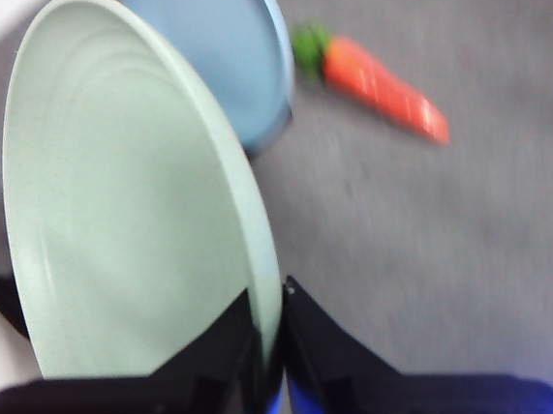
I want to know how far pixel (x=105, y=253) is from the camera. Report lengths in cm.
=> 21.4
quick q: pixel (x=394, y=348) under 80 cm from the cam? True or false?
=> true
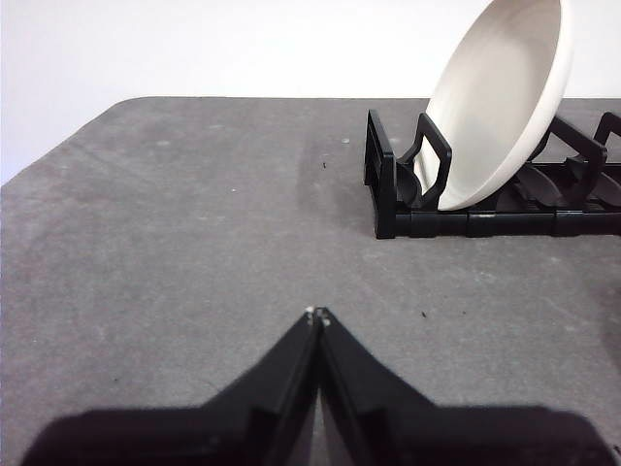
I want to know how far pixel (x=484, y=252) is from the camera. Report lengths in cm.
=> 36.8
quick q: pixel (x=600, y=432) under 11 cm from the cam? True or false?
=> false
